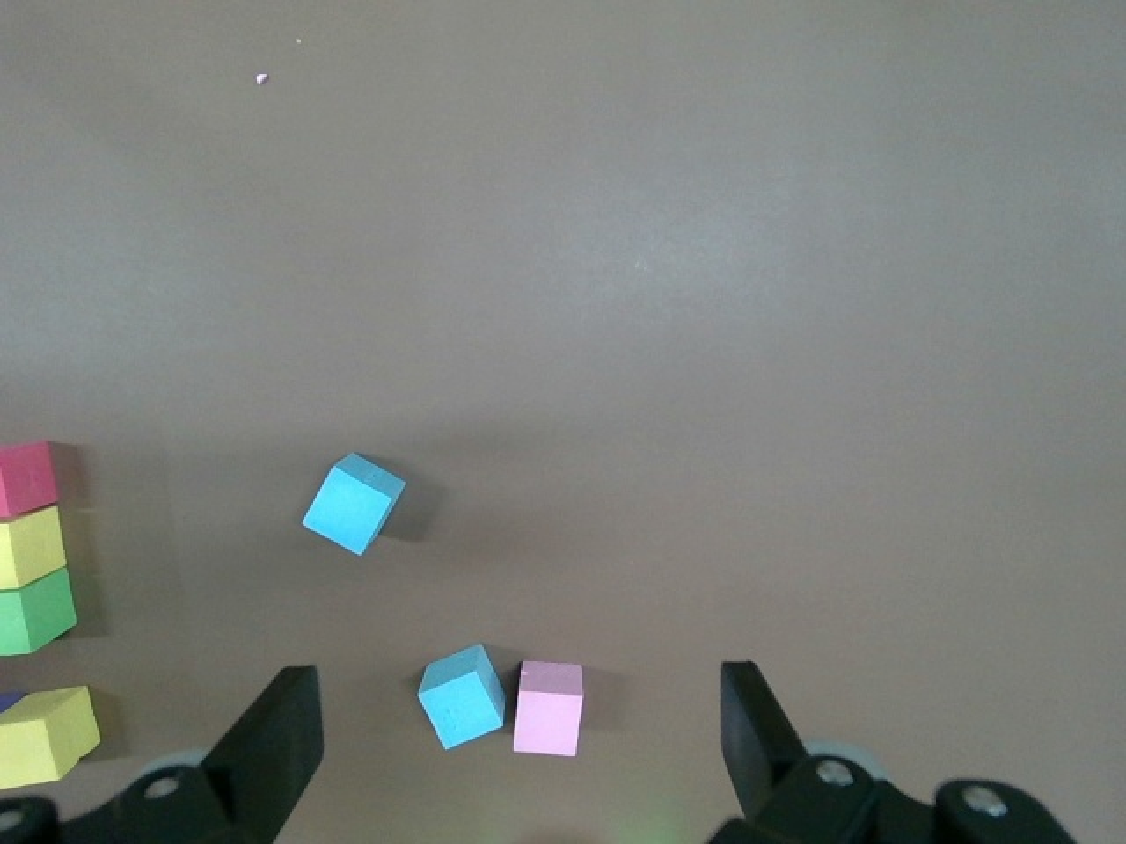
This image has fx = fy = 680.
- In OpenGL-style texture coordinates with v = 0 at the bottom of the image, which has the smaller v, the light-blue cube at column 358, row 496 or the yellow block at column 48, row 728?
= the yellow block
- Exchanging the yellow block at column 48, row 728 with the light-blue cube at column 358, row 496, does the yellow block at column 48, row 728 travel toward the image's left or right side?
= right
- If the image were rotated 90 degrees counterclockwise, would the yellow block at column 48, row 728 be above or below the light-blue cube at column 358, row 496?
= below
